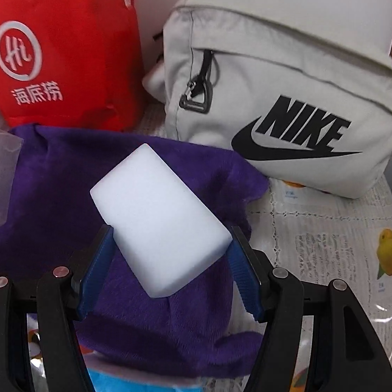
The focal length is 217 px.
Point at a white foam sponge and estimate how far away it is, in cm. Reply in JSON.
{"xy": [161, 227], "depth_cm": 10.3}
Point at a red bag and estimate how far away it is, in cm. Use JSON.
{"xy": [54, 51], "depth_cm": 17.7}
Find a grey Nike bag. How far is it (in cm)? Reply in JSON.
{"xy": [289, 93], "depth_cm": 16.3}
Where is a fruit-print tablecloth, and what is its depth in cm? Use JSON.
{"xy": [342, 251], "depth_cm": 16.6}
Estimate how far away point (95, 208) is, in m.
0.218
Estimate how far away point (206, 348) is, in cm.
10.6
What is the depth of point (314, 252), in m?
0.173
